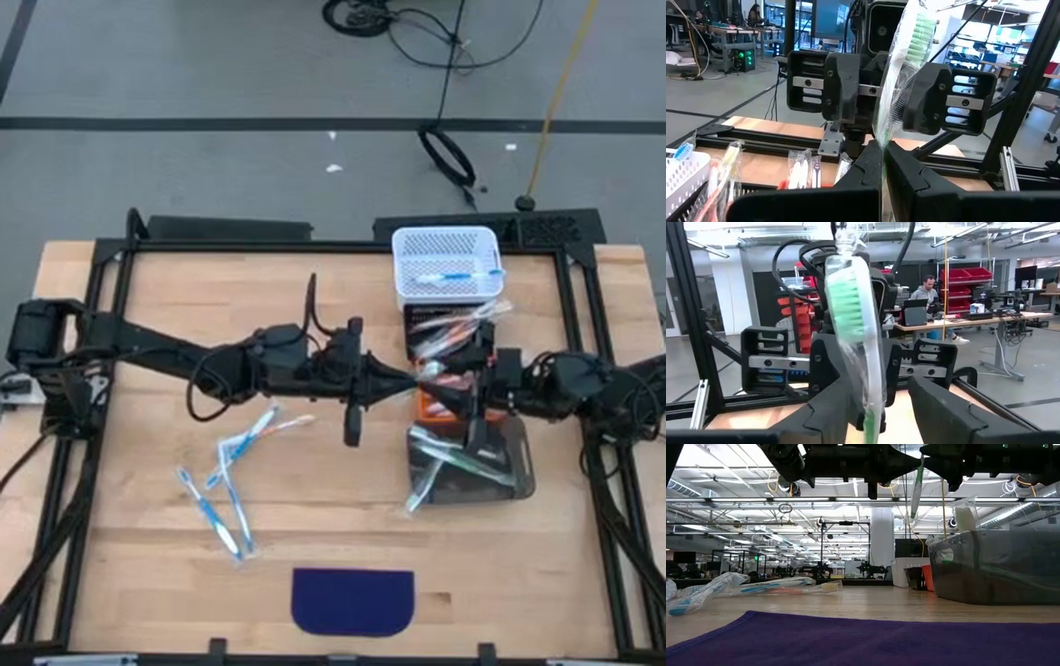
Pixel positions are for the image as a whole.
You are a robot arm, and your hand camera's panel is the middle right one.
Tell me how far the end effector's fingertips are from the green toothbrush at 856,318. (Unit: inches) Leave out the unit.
1.4

